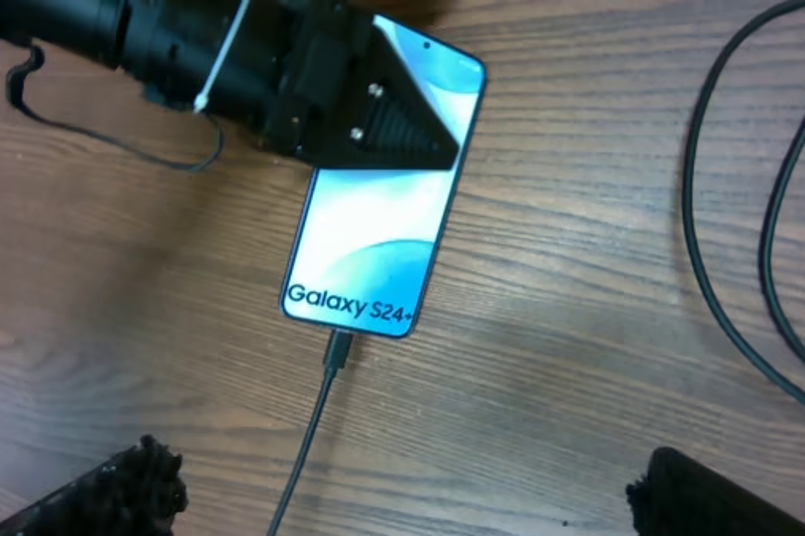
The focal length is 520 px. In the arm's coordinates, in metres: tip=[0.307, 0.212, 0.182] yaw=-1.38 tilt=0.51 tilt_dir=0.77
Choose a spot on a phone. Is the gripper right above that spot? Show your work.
Phone: at (377, 211)
Going straight down, the gripper lands at: (522, 347)
Offset right in the image ≈ -0.073 m
Offset up in the image ≈ 0.071 m
Image right, in the arm's axes = (cos(yaw), sin(yaw)) = (cos(-1.38), sin(-1.38)) = (0.190, -0.982)
Image up, in the arm's axes = (-sin(yaw), cos(yaw)) = (0.982, 0.190)
Move = offset right × image right + offset up × image up = -0.073 × (0.190, -0.982) + 0.071 × (0.982, 0.190) = (0.056, 0.085) m
Goal = tip + move = (0.307, 0.212) + (0.056, 0.085) = (0.363, 0.297) m
Distance to move = √(0.056² + 0.085²) = 0.102 m
Lined up (within 0.02 m)? 0.102 ≥ 0.02, so no
